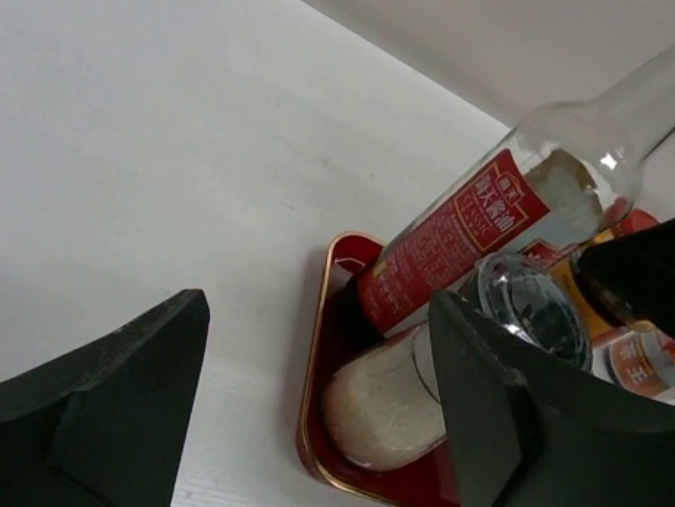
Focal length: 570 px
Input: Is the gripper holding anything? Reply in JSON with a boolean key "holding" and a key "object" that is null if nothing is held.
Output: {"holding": false, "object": null}
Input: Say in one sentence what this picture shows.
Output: An open black gripper is over a red container with a gold rim that holds a glass bottle with a red label and a jar of pale contents.
Input: In this picture, how far from the camera is the tray near column 317, row 398 in inches?
Output: In camera coordinates, the tray near column 317, row 398 has a depth of 12.2 inches.
Input: Please tell me the depth of pixel column 84, row 40 as seen from the camera. (in inches)
Output: From the viewpoint of this photo, pixel column 84, row 40 is 14.5 inches away.
Input: Depth of pixel column 646, row 249 from the viewer in inches?
Output: Pixel column 646, row 249 appears at a camera distance of 11.1 inches.
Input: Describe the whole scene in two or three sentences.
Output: A red container with a gold rim sits on a plain white surface, with a tall clear glass bottle with a red label and a clear-lidded jar of pale contents leaning in it. More containers with orange and red labels are partly visible on the right. Two dark gripper fingers reach in from the bottom of the view, spread apart.
